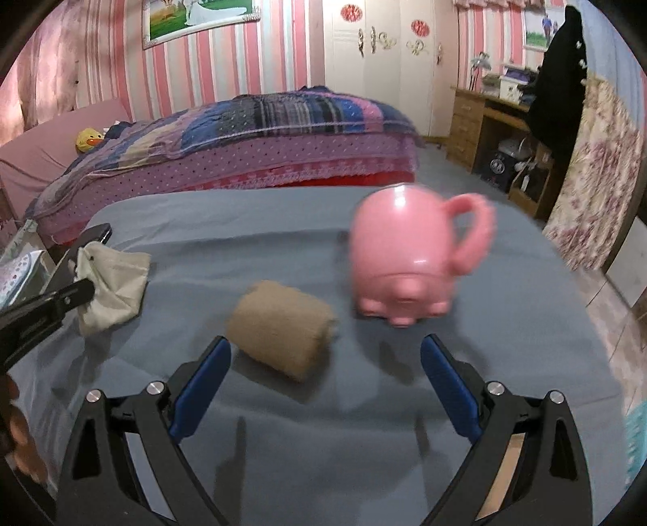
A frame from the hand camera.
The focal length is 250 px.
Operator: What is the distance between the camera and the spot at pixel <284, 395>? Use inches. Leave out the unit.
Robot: 5.1
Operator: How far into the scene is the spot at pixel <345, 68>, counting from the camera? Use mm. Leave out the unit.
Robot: 1769
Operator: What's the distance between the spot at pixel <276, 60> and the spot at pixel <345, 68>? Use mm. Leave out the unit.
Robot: 858
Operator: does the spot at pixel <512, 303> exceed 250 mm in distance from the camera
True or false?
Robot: False
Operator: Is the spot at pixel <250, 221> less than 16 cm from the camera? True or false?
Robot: False
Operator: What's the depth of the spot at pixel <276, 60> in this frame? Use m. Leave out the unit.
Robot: 2.003
